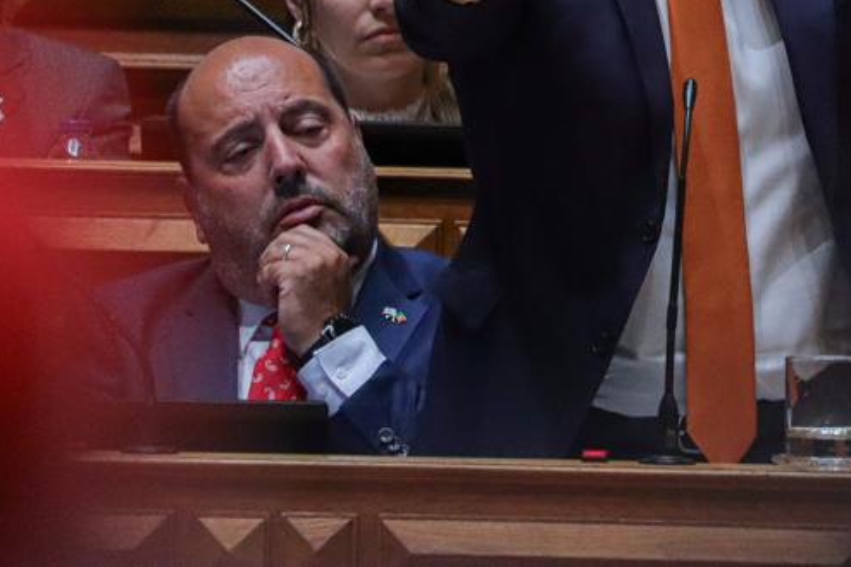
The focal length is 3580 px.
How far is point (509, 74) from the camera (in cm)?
301.8
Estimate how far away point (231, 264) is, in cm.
368.4
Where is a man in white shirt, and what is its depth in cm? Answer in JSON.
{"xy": [786, 47], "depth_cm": 306.1}
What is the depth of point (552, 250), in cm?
300.3
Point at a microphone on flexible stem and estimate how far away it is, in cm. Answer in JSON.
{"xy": [667, 380], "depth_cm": 287.1}
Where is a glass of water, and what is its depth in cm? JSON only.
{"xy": [826, 412], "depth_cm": 281.9}
